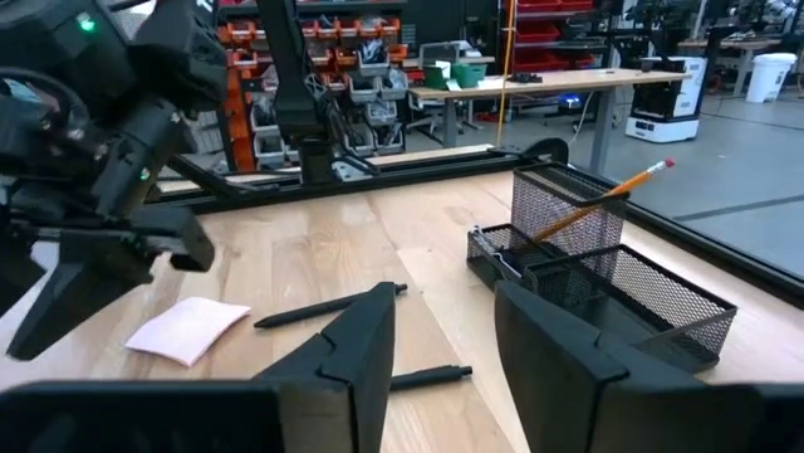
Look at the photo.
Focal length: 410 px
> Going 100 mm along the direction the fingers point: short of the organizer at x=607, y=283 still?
Yes
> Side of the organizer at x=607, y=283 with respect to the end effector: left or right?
Right
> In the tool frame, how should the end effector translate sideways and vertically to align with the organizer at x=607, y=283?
Right by 177 mm, down by 123 mm
